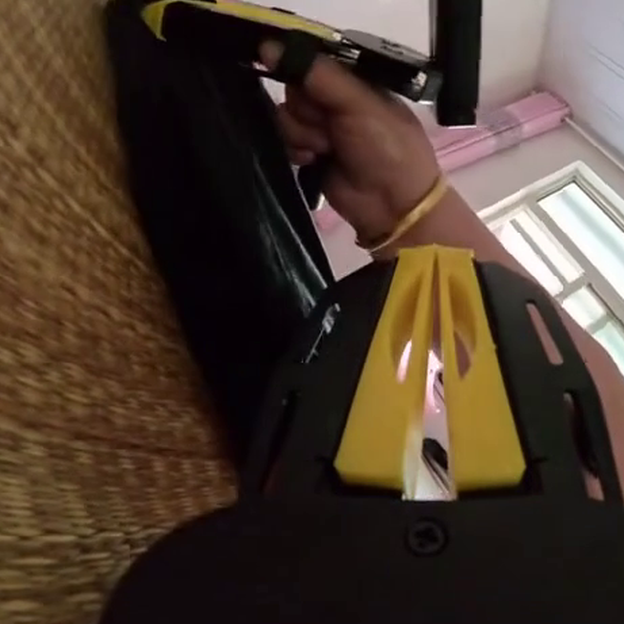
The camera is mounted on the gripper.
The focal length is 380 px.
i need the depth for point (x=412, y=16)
Looks like 1.70 metres.
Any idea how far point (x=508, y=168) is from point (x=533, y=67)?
Just about 0.93 metres.
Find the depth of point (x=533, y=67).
I'd say 2.14 metres.
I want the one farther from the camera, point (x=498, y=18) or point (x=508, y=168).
That's point (x=508, y=168).
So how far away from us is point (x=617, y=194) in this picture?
The depth is 1.93 metres.
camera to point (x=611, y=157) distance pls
It's about 1.97 metres away.
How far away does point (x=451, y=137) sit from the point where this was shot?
Roughly 2.28 metres from the viewpoint.
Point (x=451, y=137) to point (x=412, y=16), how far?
Roughly 0.88 metres in a straight line.
